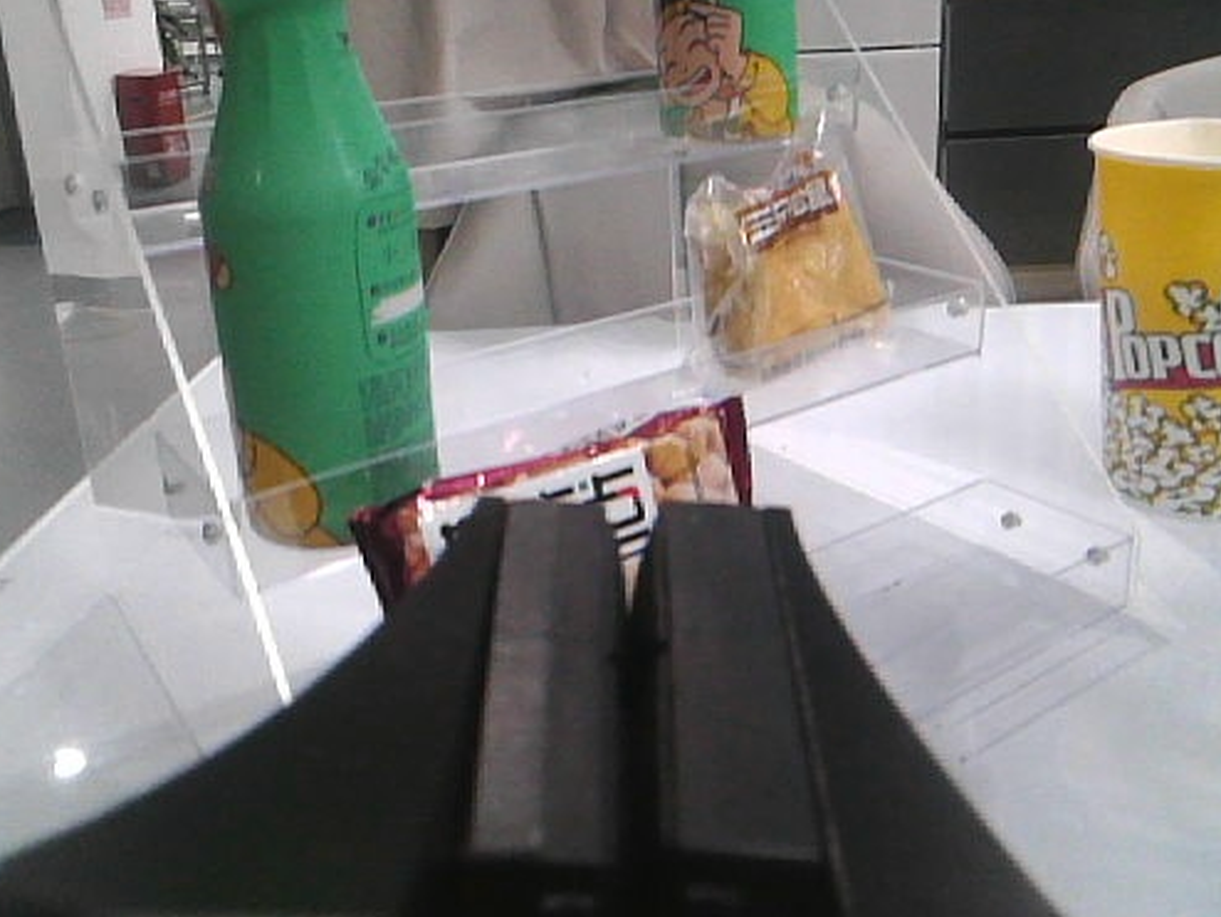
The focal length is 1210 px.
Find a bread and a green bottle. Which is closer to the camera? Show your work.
Bread: pixel (779, 258), depth ≈ 49.5 cm
Green bottle: pixel (315, 223), depth ≈ 35.9 cm
Compare the depths: 35.9 < 49.5
Closer to the camera: green bottle
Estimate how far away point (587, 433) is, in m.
0.415
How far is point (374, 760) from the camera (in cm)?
7.5
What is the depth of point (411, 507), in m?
0.354
